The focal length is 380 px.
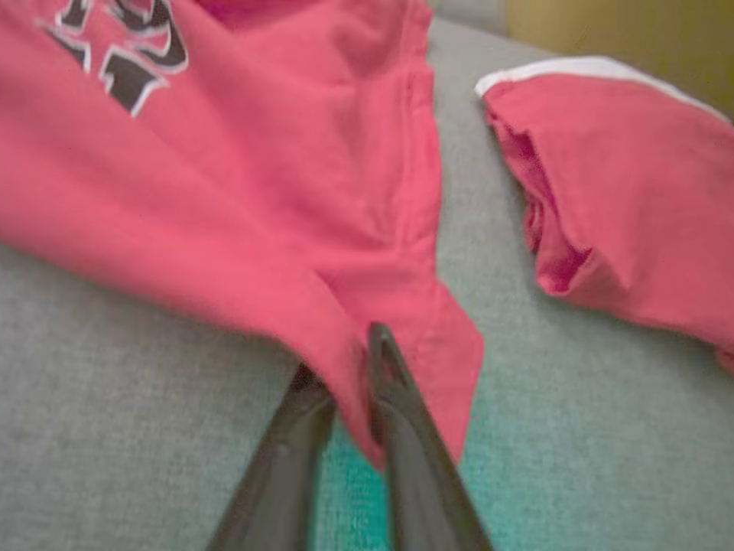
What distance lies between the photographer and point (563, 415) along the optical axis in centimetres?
12.4

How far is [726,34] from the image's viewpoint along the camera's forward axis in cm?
42.9

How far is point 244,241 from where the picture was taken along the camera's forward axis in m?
0.12

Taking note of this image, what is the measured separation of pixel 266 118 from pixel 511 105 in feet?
0.41

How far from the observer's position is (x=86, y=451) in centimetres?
8.8

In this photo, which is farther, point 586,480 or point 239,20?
point 239,20

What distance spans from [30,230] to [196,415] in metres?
0.07

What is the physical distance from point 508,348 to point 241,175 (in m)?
0.12

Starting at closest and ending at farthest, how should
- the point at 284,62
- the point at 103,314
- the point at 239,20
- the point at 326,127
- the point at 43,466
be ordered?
the point at 43,466
the point at 103,314
the point at 326,127
the point at 284,62
the point at 239,20

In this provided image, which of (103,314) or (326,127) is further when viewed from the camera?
(326,127)

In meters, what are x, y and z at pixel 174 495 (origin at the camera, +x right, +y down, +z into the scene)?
(-0.048, 0.055, 0.088)

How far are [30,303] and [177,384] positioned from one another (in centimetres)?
4.8

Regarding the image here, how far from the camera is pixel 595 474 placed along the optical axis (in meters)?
0.12

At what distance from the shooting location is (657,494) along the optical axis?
4.62 inches

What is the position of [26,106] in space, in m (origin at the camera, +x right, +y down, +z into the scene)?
(-0.116, -0.058, 0.124)

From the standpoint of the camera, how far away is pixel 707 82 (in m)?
0.47

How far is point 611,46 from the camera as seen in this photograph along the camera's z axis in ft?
1.49

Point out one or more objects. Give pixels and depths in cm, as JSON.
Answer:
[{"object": "grey cushion", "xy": [514, 474], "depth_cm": 11.0}, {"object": "garment", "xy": [200, 191], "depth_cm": 12.3}]
